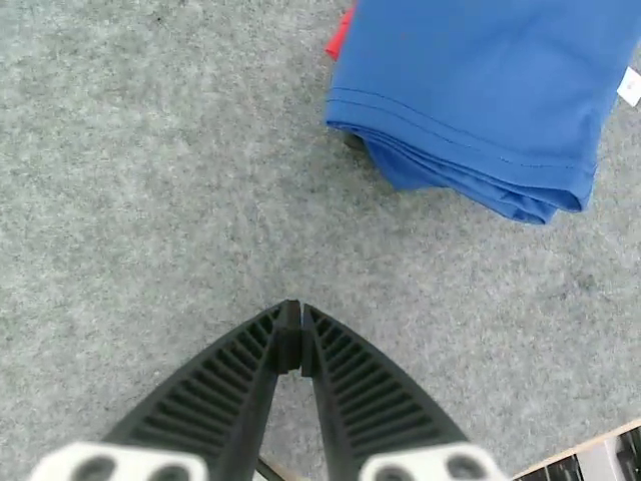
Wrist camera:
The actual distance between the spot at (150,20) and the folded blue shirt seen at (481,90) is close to 19.2 centimetres.
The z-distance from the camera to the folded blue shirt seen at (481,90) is 23.8 centimetres.
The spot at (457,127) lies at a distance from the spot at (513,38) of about 5.7 centimetres.
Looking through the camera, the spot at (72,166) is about 25.5 centimetres away.
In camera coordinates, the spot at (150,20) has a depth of 26.4 centimetres.
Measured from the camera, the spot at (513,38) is 24.0 centimetres away.
